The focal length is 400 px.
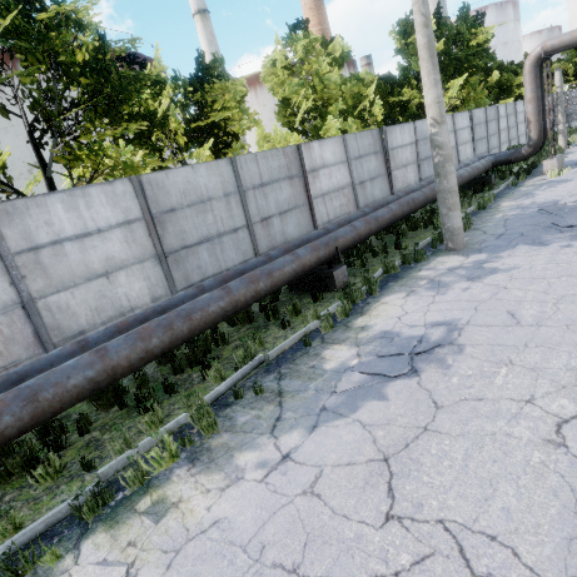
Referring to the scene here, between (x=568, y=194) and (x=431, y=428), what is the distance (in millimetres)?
12444

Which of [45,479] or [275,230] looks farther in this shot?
[275,230]

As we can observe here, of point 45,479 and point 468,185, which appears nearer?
point 45,479

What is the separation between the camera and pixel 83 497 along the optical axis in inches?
181

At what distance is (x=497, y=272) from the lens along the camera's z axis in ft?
26.7

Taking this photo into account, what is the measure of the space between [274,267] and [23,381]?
15.1 feet

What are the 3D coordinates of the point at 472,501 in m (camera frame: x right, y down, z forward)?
(1.55, 1.79, 3.35)

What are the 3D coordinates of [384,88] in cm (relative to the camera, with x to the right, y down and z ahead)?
(521, -1079, 2152)

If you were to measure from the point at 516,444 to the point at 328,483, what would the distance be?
6.04 feet

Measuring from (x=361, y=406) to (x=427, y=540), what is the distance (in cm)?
196

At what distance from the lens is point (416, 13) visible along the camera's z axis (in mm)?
8866

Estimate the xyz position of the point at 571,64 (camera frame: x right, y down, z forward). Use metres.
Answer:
(34.56, -27.34, 48.41)

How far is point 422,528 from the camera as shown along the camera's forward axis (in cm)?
323

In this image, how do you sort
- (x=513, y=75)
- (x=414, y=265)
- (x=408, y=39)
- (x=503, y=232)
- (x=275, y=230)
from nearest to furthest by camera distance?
1. (x=414, y=265)
2. (x=503, y=232)
3. (x=275, y=230)
4. (x=408, y=39)
5. (x=513, y=75)

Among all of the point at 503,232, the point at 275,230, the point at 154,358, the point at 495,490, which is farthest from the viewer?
the point at 275,230

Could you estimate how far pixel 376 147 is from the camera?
16.7 m

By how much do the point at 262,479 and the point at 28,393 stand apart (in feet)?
10.3

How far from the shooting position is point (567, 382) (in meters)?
4.44

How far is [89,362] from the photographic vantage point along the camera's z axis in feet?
18.1

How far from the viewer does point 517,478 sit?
344 cm

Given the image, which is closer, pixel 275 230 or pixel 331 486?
pixel 331 486

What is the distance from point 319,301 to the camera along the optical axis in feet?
30.1

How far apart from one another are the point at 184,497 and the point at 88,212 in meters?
6.33
